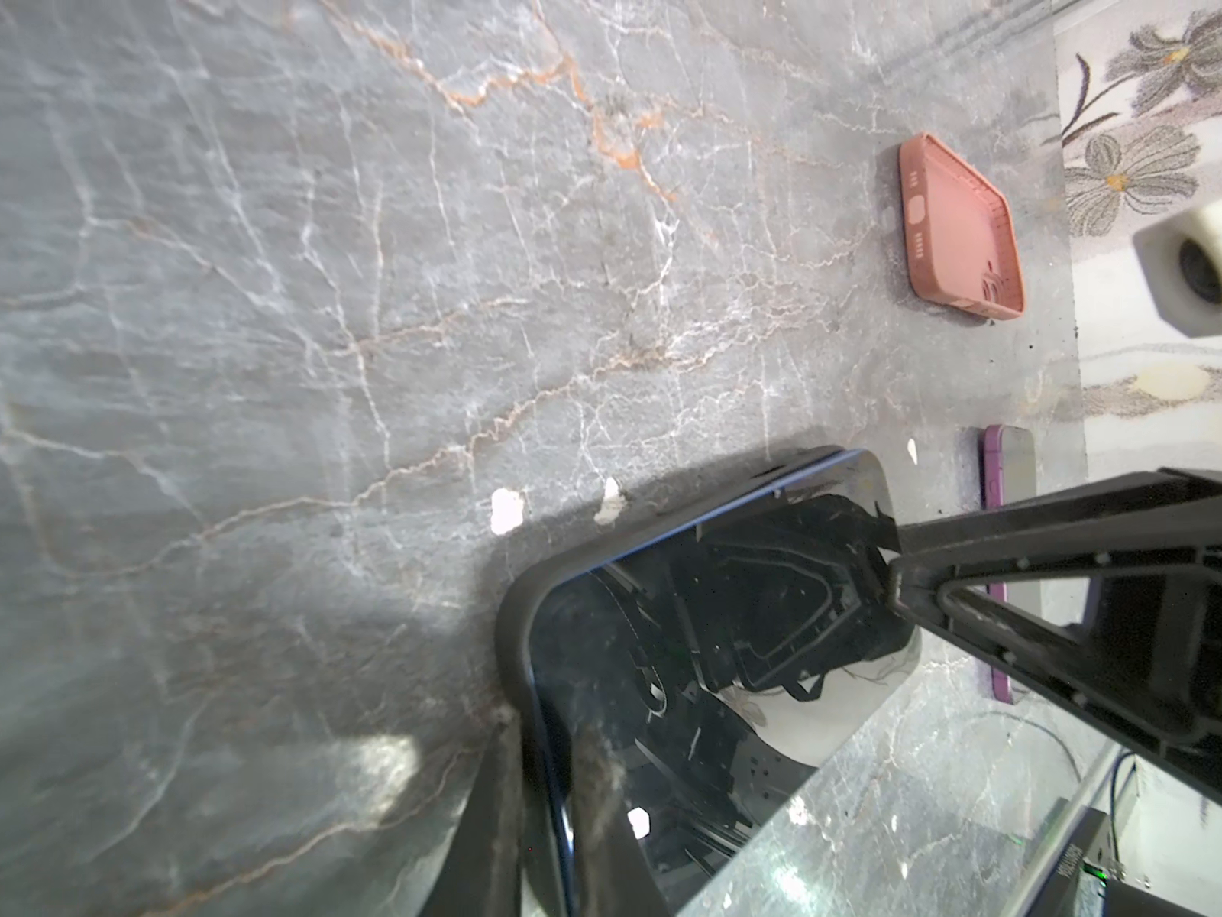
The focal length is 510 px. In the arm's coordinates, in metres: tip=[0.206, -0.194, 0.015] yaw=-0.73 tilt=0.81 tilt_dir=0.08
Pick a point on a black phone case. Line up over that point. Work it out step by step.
Black phone case: pixel (512, 627)
Where the gripper would land: (540, 747)
Offset right in the image ≈ -0.002 m
Offset up in the image ≈ 0.019 m
Image right, in the arm's axes = (cos(yaw), sin(yaw)) = (cos(-0.73), sin(-0.73)) = (0.745, -0.667)
Image up, in the arm's axes = (-sin(yaw), cos(yaw)) = (0.667, 0.745)
Move = offset right · image right + offset up · image up = -0.002 · (0.745, -0.667) + 0.019 · (0.667, 0.745) = (0.011, 0.015) m
Goal = tip + move = (0.206, -0.194) + (0.011, 0.015) = (0.217, -0.179) m
Distance to move = √(0.011² + 0.015²) = 0.019 m
Already lined up (within 0.02 m)? 0.019 < 0.02, so yes
